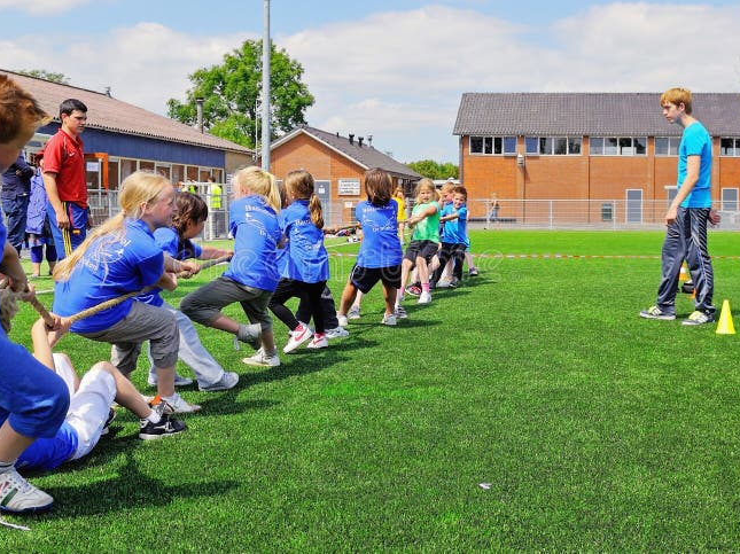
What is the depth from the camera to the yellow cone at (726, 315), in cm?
807.8
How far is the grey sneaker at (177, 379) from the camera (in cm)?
601.6
